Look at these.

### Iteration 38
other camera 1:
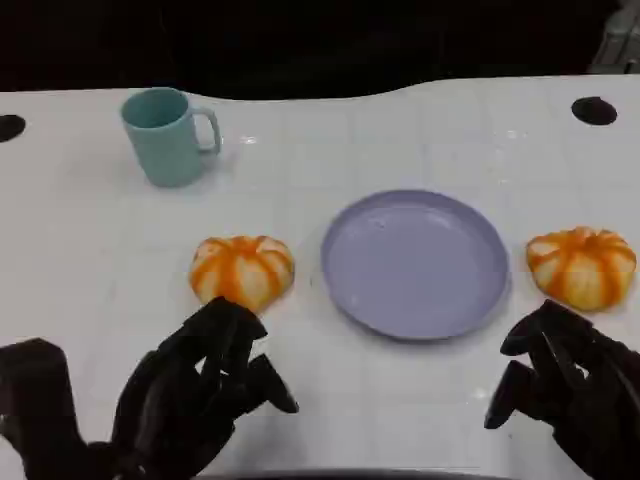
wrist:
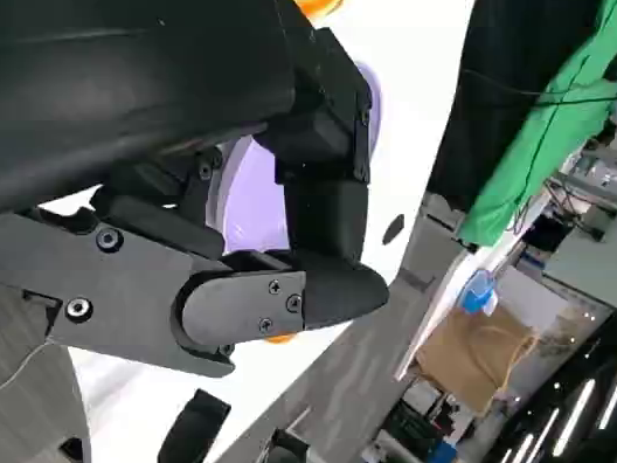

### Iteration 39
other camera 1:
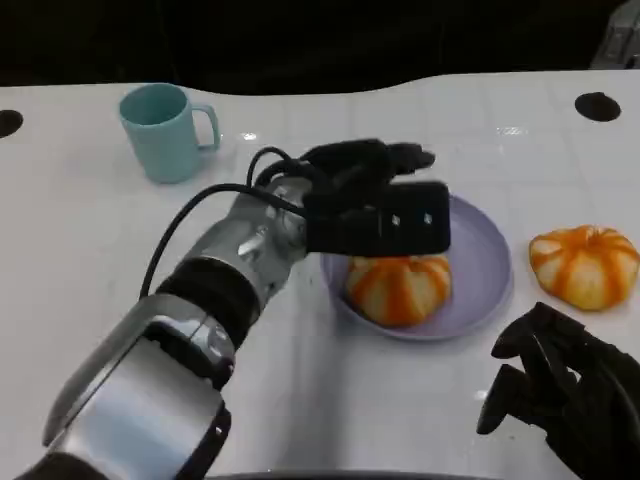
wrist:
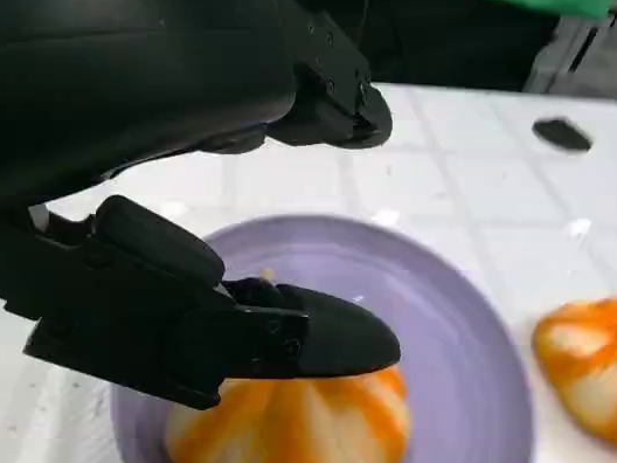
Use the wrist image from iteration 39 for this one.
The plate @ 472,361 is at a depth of 0.24 metres.
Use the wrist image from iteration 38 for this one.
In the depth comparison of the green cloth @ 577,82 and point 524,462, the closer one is the green cloth @ 577,82.
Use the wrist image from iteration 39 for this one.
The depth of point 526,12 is 0.60 metres.
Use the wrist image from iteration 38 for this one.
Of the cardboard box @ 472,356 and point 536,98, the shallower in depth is point 536,98.
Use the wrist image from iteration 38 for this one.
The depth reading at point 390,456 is 6.22 metres.
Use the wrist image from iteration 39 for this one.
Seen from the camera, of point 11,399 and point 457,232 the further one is point 457,232.
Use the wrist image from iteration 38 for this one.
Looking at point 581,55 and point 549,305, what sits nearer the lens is point 581,55.
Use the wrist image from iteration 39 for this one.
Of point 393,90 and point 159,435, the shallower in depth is point 159,435.
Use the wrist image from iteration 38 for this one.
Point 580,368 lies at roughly 5.35 metres from the camera.
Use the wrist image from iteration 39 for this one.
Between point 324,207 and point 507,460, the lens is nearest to point 507,460.
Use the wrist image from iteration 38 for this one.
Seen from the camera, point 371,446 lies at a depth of 6.48 metres.
